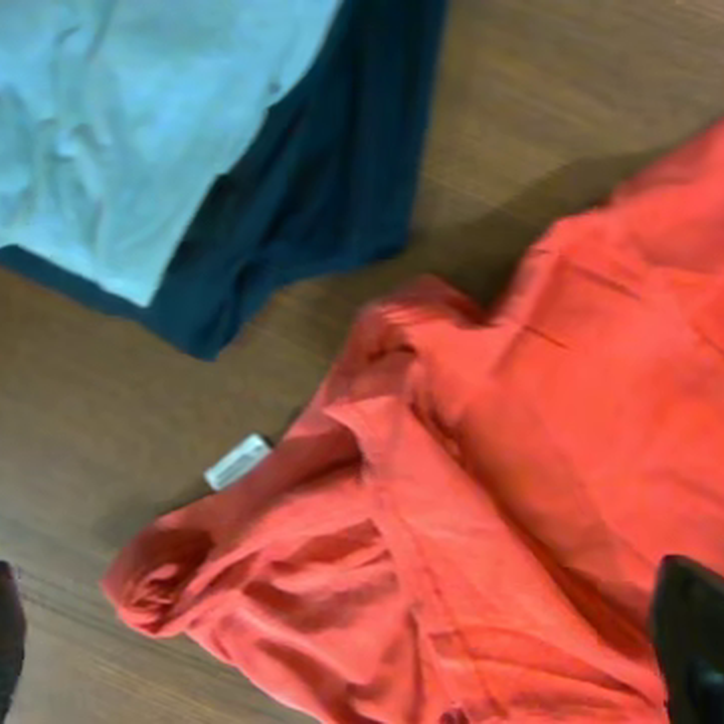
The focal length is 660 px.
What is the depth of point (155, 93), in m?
0.236
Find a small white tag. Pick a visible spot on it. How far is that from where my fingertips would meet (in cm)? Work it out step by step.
Where the fingertips would meet: at (337, 595), depth ≈ 9.5 cm
Small white tag: at (252, 449), depth ≈ 31.5 cm
Ahead = object depth - fingertip depth = 31.5 - 9.5 = 22.0 cm
Right of the fingertips ≈ -4.3 cm
Down from the fingertips ≈ 0.7 cm
Total distance = √(ahead² + right² + down²) = √(22.0² + (-4.3)² + 0.7²) = 22.4 cm
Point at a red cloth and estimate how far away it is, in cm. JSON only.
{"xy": [704, 403], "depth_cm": 30.1}
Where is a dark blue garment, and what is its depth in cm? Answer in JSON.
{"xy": [306, 212], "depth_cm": 28.6}
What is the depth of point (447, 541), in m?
0.292
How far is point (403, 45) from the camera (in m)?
0.281
